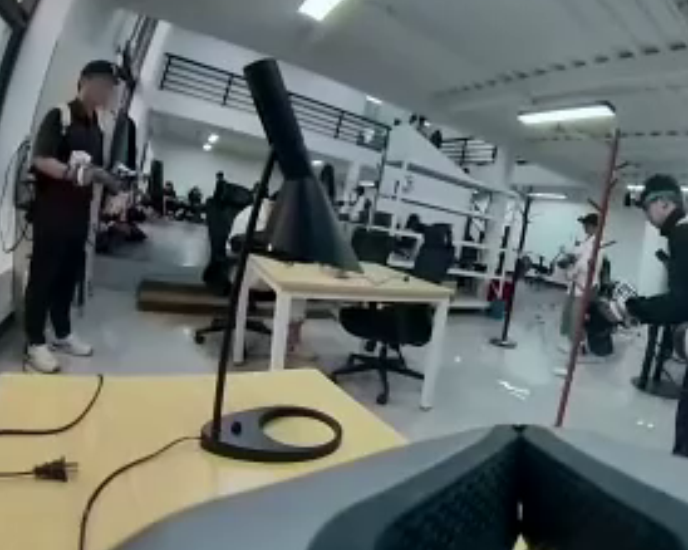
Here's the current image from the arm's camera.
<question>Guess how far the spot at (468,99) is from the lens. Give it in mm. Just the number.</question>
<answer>4110</answer>
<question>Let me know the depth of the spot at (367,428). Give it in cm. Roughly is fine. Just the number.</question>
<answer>67</answer>
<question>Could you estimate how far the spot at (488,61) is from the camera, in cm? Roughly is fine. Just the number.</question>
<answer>328</answer>
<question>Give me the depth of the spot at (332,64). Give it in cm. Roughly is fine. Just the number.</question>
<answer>414</answer>
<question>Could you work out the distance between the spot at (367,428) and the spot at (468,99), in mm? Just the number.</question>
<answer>4404</answer>
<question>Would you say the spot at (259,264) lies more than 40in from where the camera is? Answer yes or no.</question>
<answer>Yes.</answer>
